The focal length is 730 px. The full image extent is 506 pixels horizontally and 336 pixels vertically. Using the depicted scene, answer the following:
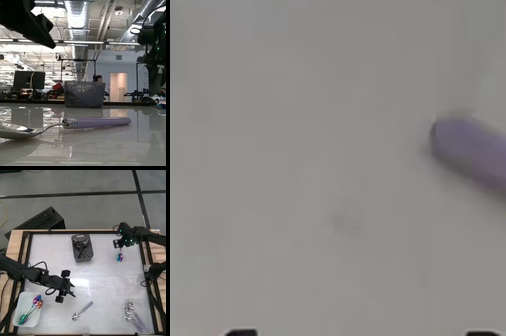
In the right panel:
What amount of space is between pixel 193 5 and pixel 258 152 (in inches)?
3.24

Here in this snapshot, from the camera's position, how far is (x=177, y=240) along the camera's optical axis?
10.19 inches

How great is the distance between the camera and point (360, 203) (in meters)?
0.266

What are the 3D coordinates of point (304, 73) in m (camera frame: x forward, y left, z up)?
(0.299, 0.014, 0.038)

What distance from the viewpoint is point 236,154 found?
278 mm

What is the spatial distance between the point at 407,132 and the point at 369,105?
0.019 m

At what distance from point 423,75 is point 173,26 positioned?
0.108m

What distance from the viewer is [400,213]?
0.867 ft

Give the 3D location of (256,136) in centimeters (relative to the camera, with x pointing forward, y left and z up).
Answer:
(28.3, 3.2, 1.2)

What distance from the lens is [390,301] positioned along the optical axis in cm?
24.6

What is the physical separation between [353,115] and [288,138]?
0.027 meters

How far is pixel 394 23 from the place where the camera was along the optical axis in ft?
1.025

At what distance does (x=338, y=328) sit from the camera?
24.1 cm

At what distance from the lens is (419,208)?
10.45 inches

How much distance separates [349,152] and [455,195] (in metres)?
0.043

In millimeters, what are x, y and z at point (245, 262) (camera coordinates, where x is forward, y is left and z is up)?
(254, 33, -33)

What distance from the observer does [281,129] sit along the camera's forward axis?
0.284 metres
